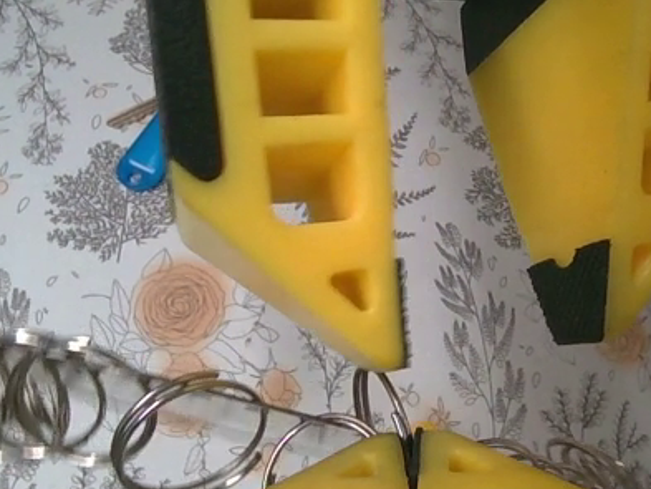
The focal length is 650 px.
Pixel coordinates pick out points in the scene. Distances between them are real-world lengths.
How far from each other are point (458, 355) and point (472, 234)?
0.199 feet

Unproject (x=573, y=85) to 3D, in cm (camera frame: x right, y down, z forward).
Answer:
(3.9, -2.5, 9.8)

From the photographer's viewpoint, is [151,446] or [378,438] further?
[151,446]

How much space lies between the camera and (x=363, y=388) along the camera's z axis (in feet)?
0.90

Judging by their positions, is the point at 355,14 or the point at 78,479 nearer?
the point at 355,14

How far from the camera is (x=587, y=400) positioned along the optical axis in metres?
0.28

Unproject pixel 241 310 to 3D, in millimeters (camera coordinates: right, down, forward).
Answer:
(-37, 29, 294)

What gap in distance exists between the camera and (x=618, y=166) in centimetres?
8.8

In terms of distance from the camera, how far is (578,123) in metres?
0.10

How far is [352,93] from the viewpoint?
77 millimetres

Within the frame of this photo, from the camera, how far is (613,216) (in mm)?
89

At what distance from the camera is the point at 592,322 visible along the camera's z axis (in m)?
0.10

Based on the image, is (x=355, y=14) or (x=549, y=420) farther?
(x=549, y=420)

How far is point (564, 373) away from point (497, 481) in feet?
0.77

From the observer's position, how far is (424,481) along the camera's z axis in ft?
0.24

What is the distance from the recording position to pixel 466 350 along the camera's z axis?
11.47 inches

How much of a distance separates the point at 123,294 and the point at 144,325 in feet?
0.06

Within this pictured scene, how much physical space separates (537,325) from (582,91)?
21.9 centimetres

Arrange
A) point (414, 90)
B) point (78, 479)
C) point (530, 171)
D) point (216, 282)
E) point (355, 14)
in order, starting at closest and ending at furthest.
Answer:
point (355, 14) → point (530, 171) → point (78, 479) → point (216, 282) → point (414, 90)

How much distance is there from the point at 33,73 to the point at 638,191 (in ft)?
1.04

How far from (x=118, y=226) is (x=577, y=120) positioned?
0.812 feet

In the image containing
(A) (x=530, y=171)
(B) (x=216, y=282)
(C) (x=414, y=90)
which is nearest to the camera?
(A) (x=530, y=171)

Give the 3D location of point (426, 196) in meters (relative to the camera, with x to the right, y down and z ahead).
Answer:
(0.050, -0.024, 0.318)
